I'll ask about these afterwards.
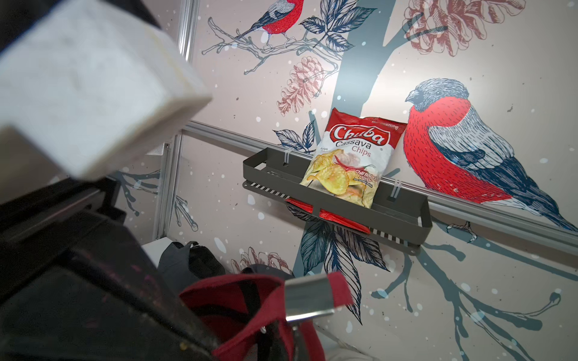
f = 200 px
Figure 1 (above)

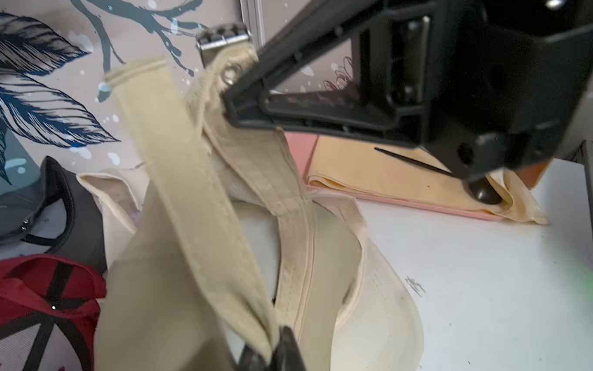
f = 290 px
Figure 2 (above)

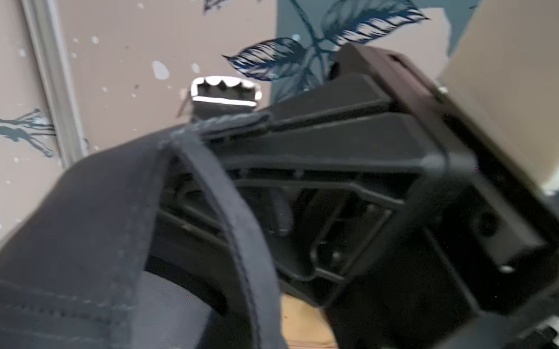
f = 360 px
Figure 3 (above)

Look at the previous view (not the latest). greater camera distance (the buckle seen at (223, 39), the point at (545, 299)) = point at (545, 299)
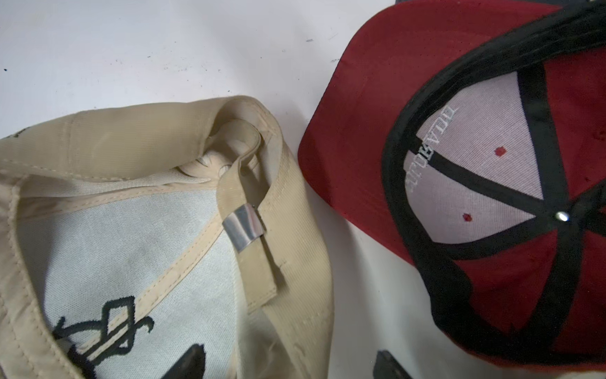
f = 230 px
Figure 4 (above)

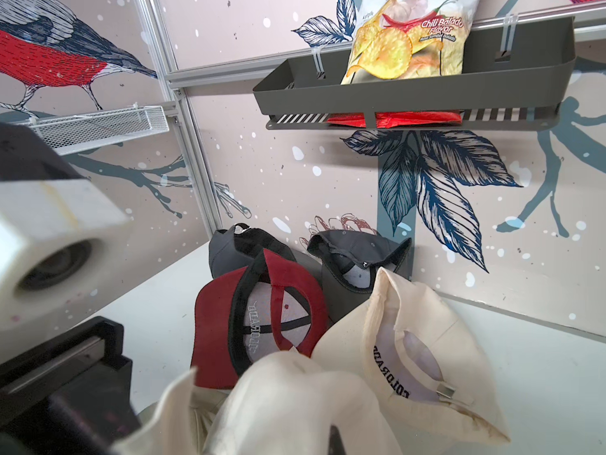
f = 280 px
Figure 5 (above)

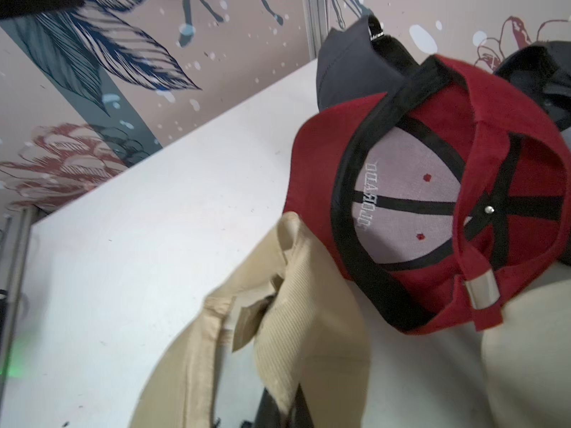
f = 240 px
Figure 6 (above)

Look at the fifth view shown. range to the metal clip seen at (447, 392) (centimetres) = 35.4
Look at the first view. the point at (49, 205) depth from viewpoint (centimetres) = 7.9
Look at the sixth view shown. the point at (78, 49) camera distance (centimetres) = 40.8
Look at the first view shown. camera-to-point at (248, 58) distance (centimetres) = 63.8
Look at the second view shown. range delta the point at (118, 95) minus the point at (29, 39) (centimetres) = -33.1
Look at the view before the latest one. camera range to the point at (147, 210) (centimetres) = 78.1
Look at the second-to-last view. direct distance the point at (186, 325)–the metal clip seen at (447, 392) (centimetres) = 47.5
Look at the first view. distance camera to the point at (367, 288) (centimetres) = 56.5
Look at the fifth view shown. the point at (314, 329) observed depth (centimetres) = 39.0
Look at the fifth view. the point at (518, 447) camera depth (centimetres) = 31.1
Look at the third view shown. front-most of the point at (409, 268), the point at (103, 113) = point at (409, 268)
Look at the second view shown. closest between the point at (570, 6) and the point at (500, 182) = point at (570, 6)
